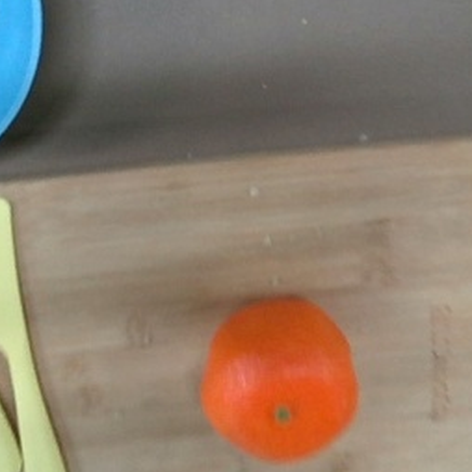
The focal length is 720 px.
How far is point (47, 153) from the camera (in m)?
0.343
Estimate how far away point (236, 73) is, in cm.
33.4
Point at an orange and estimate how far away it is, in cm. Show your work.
Pixel: (277, 383)
Edges: (279, 298), (279, 459)
Size in pixels = 459 - 298 = 161 px
True size: about 7.4 cm
Depth = focal length * true size / size in pixels = 720 * 7.4 / 161 = 33.1 cm
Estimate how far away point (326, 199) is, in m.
0.343
